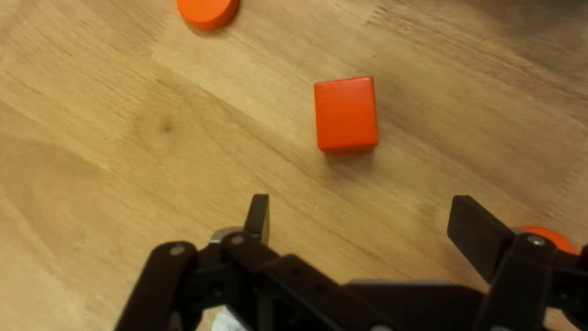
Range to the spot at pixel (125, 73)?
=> about 21 centimeters
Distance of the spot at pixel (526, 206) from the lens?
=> about 17 centimeters
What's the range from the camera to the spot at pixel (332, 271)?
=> about 18 centimeters
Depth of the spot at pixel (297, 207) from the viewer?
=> about 19 centimeters
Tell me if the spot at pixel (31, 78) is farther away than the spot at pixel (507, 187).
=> yes
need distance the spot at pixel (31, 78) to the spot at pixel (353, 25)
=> about 21 centimeters
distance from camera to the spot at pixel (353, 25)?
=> about 19 centimeters
